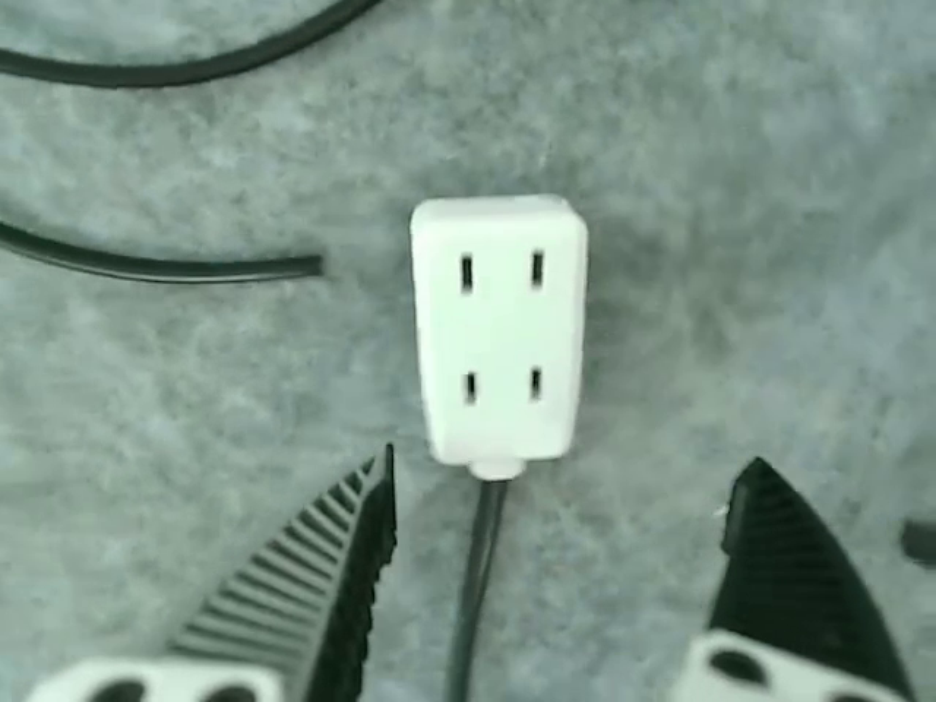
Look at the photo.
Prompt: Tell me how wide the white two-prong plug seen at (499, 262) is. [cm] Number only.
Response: 3.0

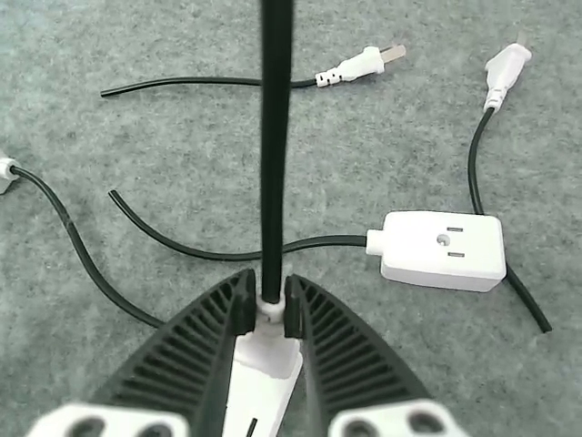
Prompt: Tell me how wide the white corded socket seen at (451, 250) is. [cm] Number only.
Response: 3.3

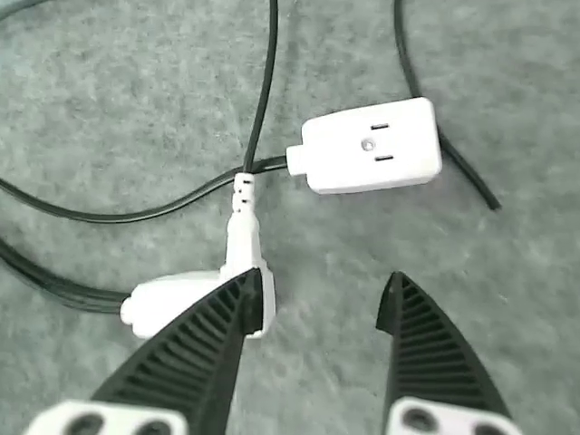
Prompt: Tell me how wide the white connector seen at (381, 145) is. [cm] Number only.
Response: 3.1

